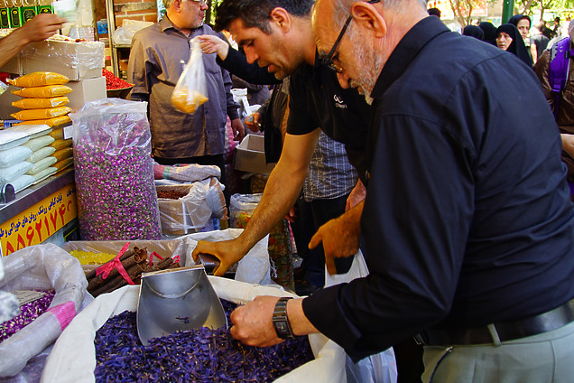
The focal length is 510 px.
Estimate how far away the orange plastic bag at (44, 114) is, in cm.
240.6
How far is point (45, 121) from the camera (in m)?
2.400
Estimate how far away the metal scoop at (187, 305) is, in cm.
164.9
